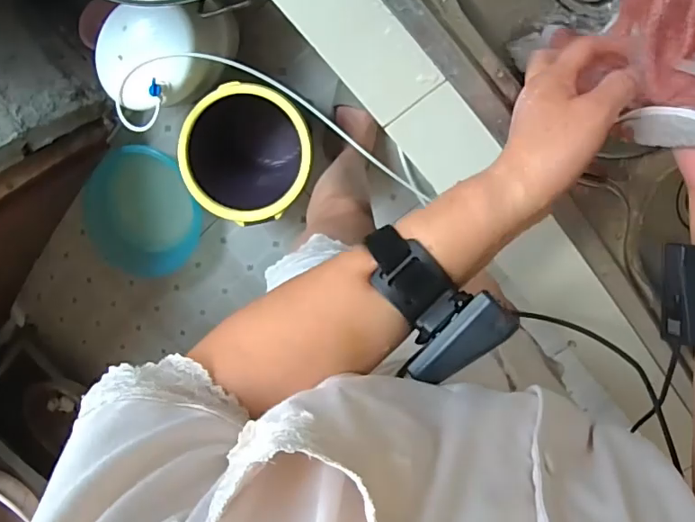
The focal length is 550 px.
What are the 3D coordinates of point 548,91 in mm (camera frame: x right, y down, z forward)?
(128, -114, 336)

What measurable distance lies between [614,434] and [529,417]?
7.5 cm

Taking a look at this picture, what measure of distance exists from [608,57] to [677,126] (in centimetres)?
7.2

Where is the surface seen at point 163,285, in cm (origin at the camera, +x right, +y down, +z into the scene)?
(-50.2, 5.8, 143.6)

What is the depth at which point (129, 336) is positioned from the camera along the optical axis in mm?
1537

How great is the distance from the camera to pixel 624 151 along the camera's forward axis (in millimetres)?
458

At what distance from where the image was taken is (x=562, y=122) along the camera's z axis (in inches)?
12.35

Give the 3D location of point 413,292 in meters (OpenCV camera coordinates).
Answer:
(0.038, 0.018, 0.315)

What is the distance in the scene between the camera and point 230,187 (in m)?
1.266

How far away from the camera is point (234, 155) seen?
1.279 meters

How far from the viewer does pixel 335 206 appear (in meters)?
0.784

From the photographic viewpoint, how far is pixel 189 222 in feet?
4.202

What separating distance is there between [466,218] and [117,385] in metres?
0.217

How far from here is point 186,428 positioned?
245 mm

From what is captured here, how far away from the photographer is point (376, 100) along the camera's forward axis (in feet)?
1.431
